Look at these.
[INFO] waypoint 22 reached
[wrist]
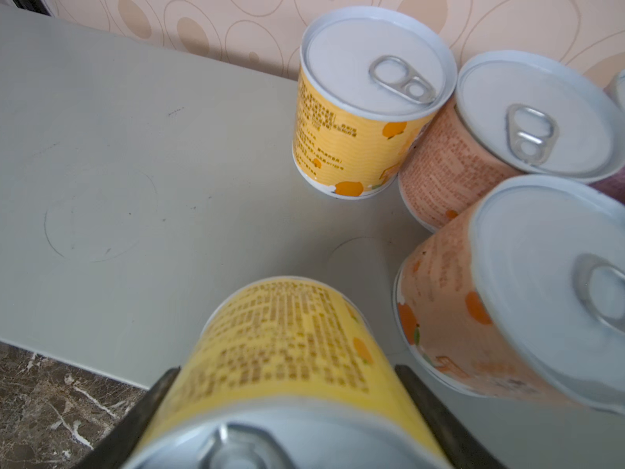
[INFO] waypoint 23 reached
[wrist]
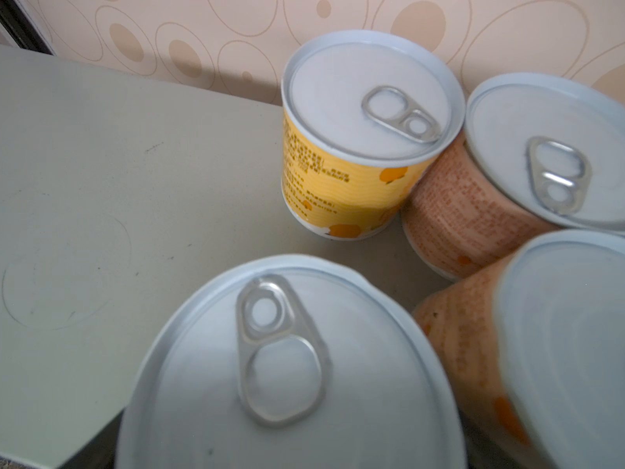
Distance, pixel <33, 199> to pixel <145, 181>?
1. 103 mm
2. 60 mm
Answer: 2.
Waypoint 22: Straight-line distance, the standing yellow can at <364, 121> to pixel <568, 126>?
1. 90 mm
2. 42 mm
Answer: 1.
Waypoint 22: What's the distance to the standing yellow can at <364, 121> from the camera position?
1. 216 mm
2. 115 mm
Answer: 2.
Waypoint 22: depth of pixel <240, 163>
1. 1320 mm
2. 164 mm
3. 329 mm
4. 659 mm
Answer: 2.
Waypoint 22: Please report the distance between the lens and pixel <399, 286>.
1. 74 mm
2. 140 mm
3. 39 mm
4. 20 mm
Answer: 2.
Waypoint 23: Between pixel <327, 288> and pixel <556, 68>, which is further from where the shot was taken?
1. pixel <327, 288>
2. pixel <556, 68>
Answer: 2.
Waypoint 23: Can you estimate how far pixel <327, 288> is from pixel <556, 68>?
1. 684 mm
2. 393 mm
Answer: 2.
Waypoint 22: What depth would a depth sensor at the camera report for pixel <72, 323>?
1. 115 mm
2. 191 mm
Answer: 1.
